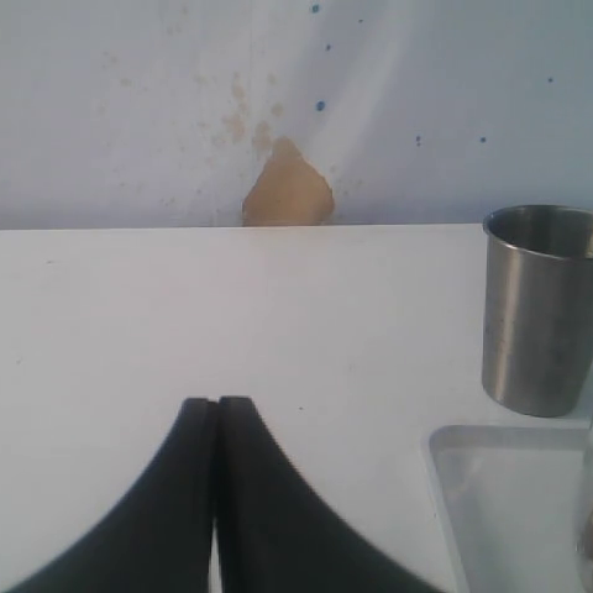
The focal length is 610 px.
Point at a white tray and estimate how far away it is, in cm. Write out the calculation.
Position in the image: (503, 482)
Endpoints: (438, 508), (572, 510)
Size in the image = √((572 - 438)² + (510 - 508)²) = 134 px
Real size ≈ 7.8 cm
Depth = focal length × real size / size in the image = 610 × 7.8 / 134 = 35.5 cm
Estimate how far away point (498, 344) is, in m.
0.407
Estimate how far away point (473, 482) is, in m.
0.361
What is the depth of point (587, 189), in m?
0.716
